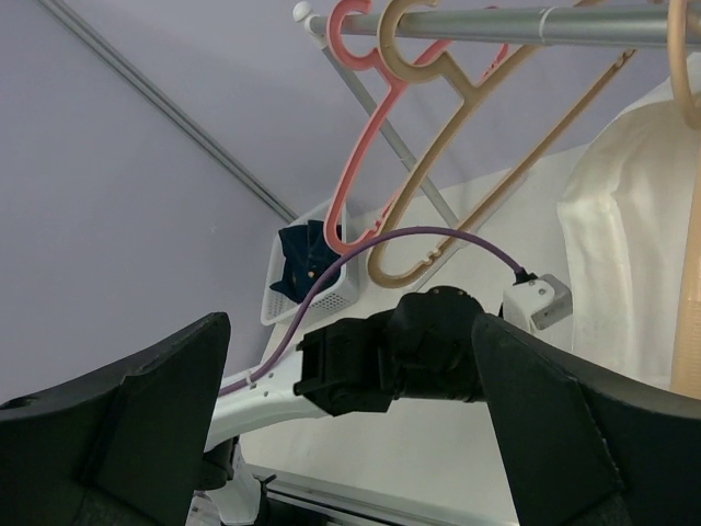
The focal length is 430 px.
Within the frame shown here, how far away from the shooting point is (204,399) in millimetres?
125

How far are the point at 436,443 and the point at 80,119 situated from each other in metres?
0.962

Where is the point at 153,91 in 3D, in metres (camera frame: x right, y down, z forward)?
(-0.489, -0.429, 1.034)

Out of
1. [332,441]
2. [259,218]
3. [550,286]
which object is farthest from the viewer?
[259,218]

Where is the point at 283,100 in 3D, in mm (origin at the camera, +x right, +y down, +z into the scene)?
(-162, -377, 962)

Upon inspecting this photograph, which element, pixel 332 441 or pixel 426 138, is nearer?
pixel 332 441

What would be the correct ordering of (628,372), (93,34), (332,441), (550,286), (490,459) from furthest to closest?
(93,34)
(332,441)
(490,459)
(550,286)
(628,372)

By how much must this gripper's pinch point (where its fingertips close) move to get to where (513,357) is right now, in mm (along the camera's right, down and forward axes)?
(44, 5, -36)

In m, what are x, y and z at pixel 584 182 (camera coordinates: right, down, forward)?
(0.150, -0.056, 0.278)

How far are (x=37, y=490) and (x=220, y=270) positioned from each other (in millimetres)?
1101

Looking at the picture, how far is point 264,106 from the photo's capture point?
0.994 meters

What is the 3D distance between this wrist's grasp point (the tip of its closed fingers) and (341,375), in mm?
242

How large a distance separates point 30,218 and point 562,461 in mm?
993

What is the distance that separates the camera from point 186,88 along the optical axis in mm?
1005

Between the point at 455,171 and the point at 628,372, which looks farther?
the point at 455,171

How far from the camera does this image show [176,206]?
1.048m

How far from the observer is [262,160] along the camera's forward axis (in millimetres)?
1152

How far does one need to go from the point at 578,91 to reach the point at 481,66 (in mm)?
181

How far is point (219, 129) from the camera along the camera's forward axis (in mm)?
1093

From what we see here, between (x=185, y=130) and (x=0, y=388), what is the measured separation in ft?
2.259

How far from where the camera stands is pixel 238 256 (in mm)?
1165

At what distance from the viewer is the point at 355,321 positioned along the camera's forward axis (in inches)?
16.38

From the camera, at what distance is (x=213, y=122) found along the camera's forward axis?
3.530 ft

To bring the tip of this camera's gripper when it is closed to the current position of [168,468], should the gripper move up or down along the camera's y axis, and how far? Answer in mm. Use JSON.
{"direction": "down", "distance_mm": 29}

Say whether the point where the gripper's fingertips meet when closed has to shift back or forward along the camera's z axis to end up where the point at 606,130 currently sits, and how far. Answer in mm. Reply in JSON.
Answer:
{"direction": "forward", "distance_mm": 103}

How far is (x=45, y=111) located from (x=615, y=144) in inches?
40.05
